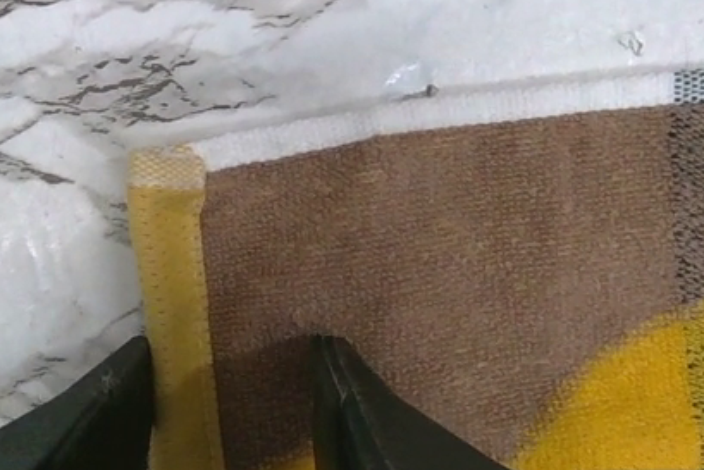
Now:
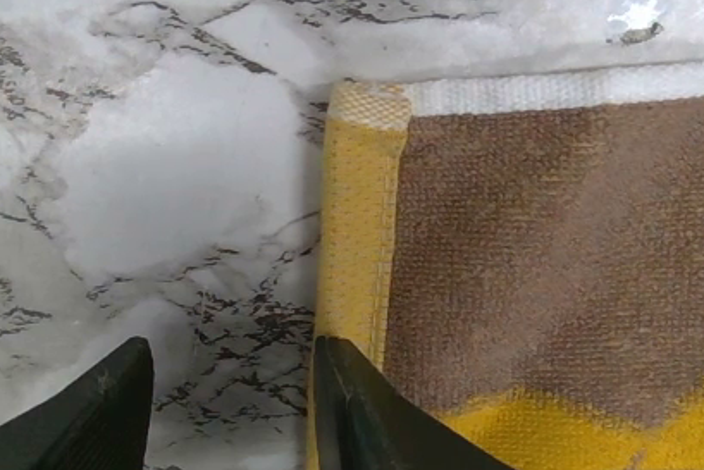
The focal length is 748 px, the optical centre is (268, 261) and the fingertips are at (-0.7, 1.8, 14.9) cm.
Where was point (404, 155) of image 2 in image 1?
[203, 211]
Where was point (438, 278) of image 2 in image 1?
[253, 325]
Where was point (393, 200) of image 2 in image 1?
[200, 257]
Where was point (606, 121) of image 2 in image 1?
[379, 150]
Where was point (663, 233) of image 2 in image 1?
[485, 265]
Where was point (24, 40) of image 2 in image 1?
out of view
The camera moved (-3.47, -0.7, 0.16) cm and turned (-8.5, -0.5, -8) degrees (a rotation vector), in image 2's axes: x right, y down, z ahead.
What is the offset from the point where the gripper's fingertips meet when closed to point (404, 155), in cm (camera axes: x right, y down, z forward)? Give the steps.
Same point in image 1: (203, 211)
Lens distortion: small
Without the rotation = (203, 211) rotated by (8.5, 0.5, 8) degrees = (224, 90)
Shift in x = 224 - 404 = -180 px
Pixels from centre = 224 - 268 = -44 px
Depth = (focal length * move right - pixels from centre * move ahead) / shift = (748 * (-3.47) - (-44) * 0.16) / (-180) = (-2595.56 - (-7.04)) / (-180) = -2588.52 / (-180) = 14.4 cm
Right of the camera = (x - centre x) * depth / focal length = (404 - 268) * 14.4 / 748 = 2.6 cm
Down from the camera = (y - centre y) * depth / focal length = (155 - 261) * 14.4 / 748 = -2.0 cm
From the fingertips = (right, down, depth) - fingertips = (2.6, -2.0, 14.4) - (-0.7, 1.8, 14.9) = (3.3, -3.8, -0.5) cm
Is that point where the fingertips would close? no
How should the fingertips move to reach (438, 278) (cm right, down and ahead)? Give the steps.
Same point in image 1: (253, 325)
Lens distortion: small
Without the rotation = (253, 325) rotated by (8.5, 0.5, 8) degrees = (259, 212)
Shift in x = 259 - 438 = -179 px
Pixels from centre = 259 - 268 = -9 px
Depth = (focal length * move right - pixels from centre * move ahead) / shift = (748 * (-3.47) - (-9) * 0.16) / (-179) = (-2595.56 - (-1.44)) / (-179) = -2594.12 / (-179) = 14.5 cm
Right of the camera = (x - centre x) * depth / focal length = (438 - 268) * 14.5 / 748 = 3.3 cm
Down from the camera = (y - centre y) * depth / focal length = (278 - 261) * 14.5 / 748 = 0.3 cm
From the fingertips = (right, down, depth) - fingertips = (3.3, 0.3, 14.5) - (-0.7, 1.8, 14.9) = (4.0, -1.5, -0.4) cm
Is that point where the fingertips would close? maybe
